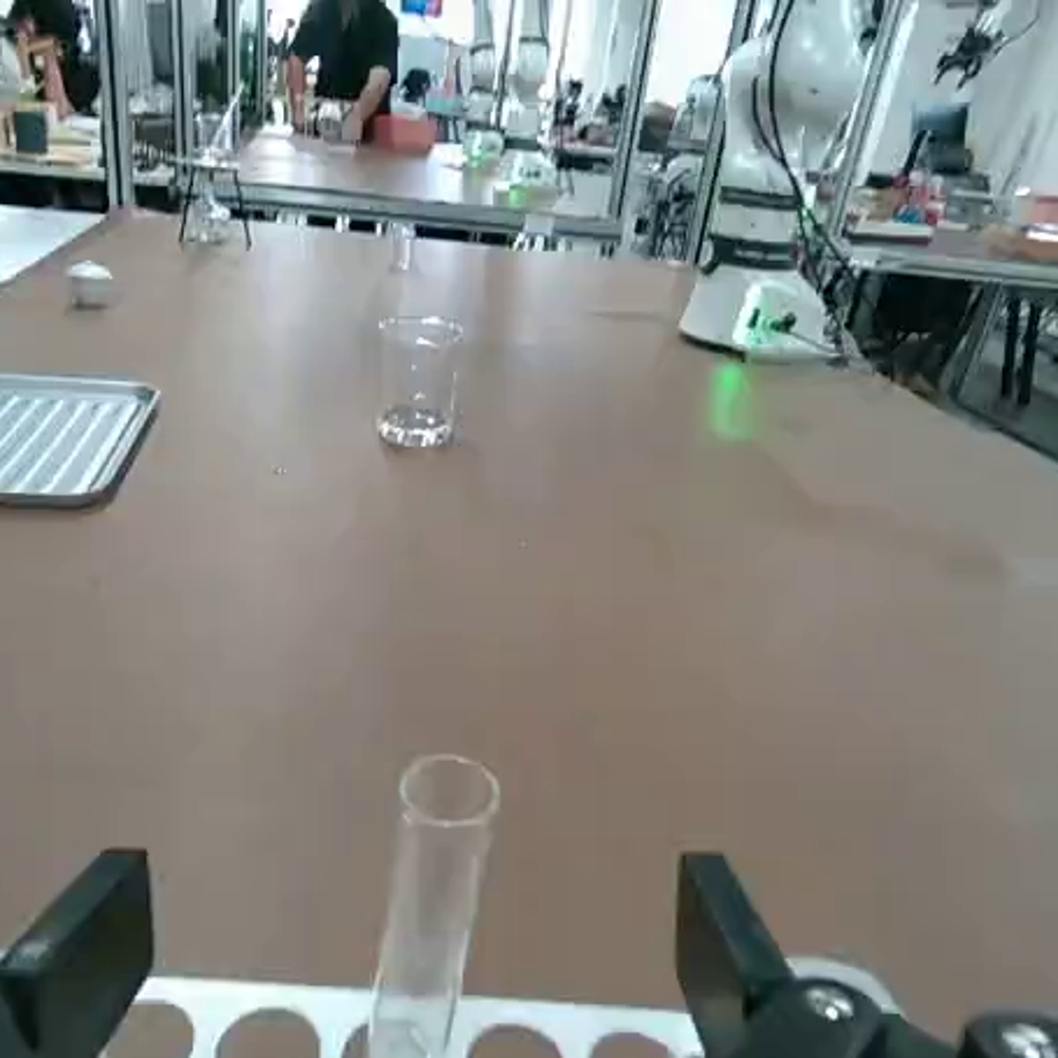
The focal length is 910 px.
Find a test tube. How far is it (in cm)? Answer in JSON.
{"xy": [449, 791], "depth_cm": 16.9}
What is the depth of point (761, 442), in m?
0.919
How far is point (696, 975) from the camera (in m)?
0.124
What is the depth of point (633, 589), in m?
0.617
